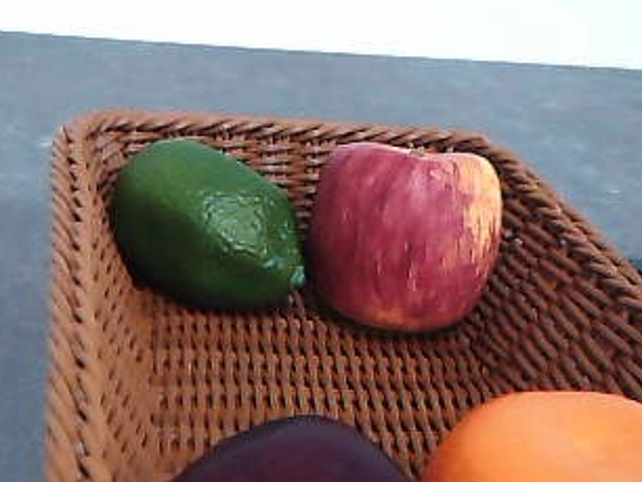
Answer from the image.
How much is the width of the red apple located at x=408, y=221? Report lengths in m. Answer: 0.066
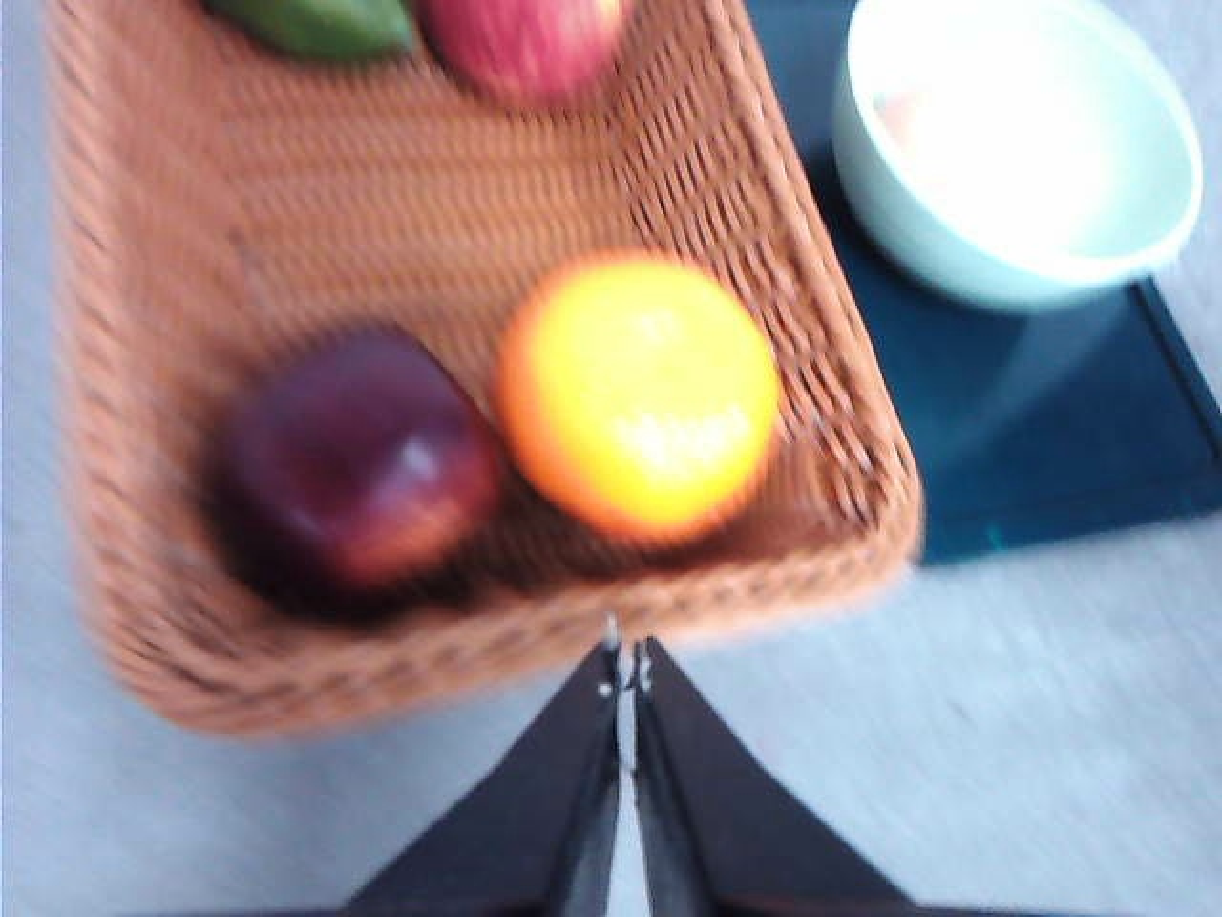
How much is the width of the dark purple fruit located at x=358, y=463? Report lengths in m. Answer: 0.059
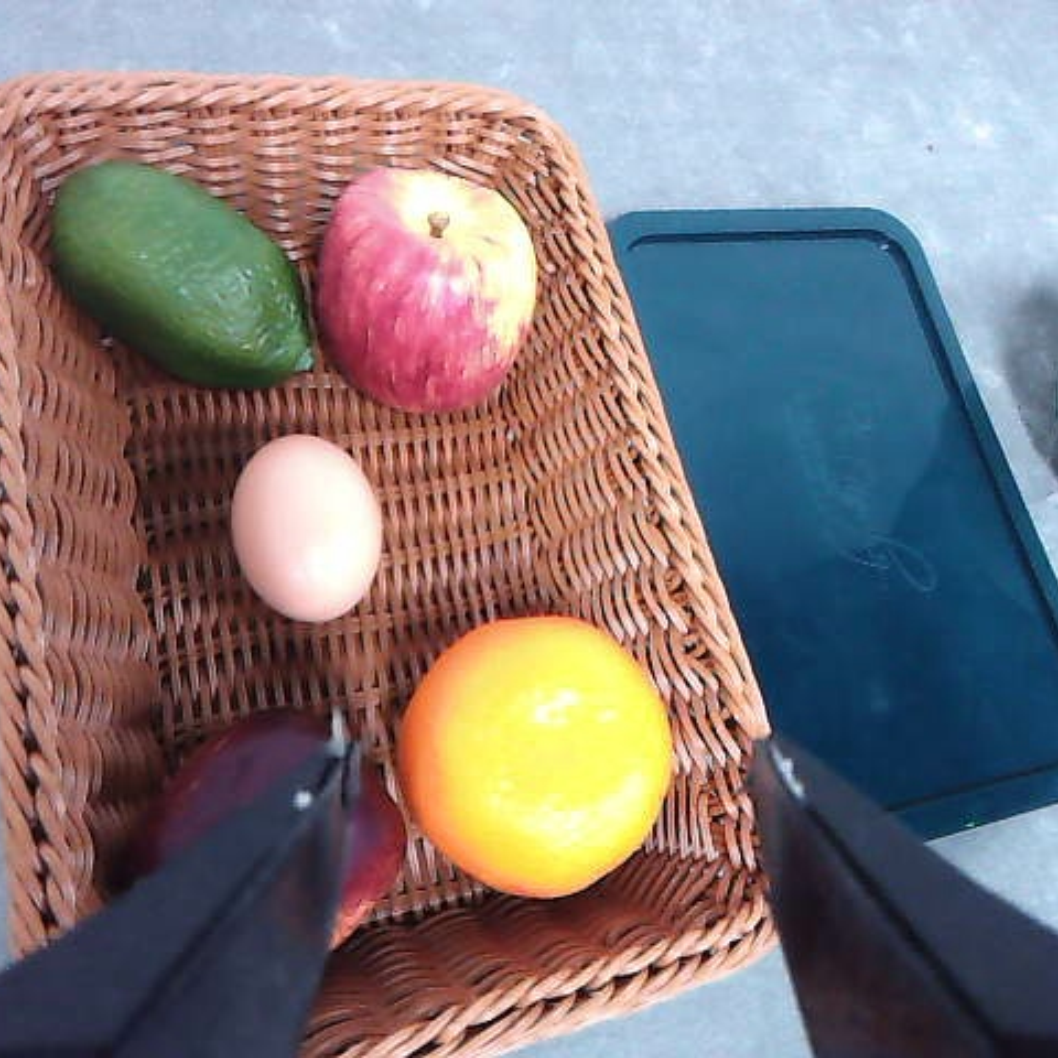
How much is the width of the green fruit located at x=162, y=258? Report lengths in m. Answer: 0.053
